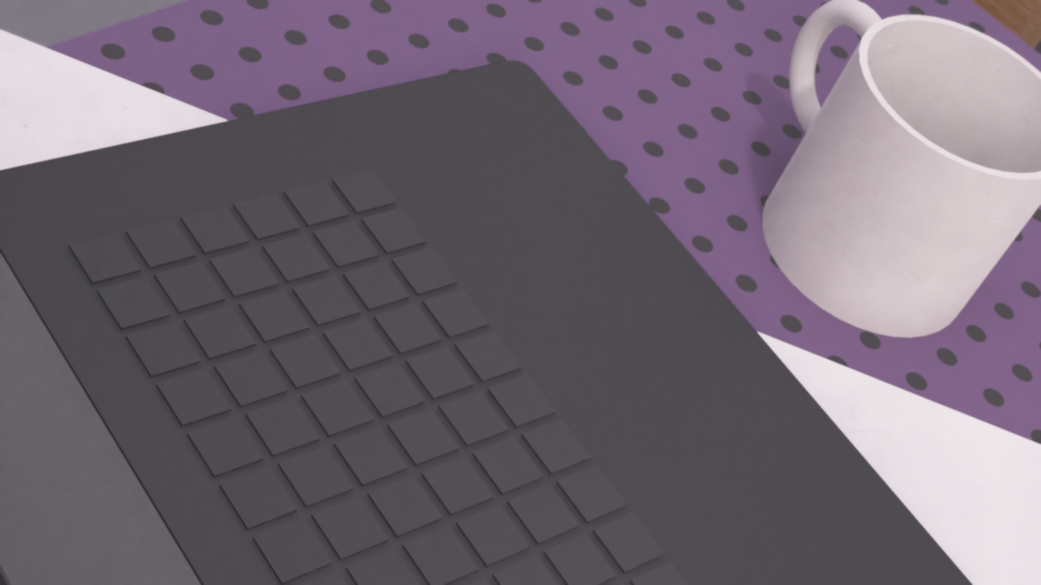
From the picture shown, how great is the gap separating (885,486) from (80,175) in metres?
0.277

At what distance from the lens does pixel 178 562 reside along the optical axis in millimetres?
427

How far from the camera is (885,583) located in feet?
1.729

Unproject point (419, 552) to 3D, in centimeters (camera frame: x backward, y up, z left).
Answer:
(-47.9, -7.3, 2.8)

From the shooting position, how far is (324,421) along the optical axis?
1.638 feet

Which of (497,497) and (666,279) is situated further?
(666,279)

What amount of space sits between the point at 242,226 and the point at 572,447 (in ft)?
0.416

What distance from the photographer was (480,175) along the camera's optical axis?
0.596 metres

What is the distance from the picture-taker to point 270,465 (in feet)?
1.587

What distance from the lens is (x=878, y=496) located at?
55.2cm

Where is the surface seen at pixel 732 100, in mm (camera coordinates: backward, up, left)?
(-695, 78, -86)

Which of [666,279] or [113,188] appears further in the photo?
[666,279]

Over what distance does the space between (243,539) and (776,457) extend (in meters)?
0.180

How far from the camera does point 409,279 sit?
0.549 meters

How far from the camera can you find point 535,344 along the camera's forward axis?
54.9cm

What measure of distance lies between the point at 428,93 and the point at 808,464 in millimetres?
191

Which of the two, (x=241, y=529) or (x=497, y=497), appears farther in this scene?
(x=497, y=497)

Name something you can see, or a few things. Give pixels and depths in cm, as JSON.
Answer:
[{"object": "mug", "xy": [894, 190], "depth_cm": 58.3}]
